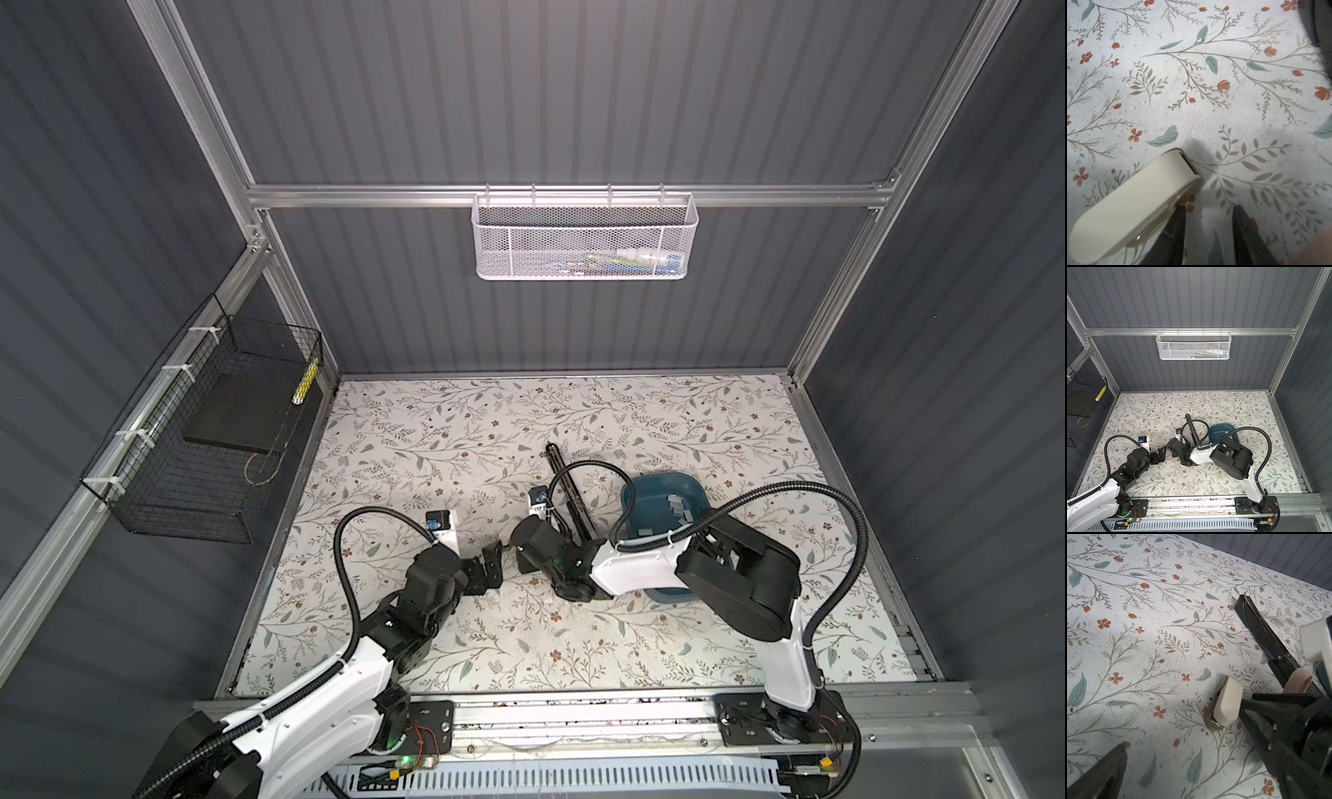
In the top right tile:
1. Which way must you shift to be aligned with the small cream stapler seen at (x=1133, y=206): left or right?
left
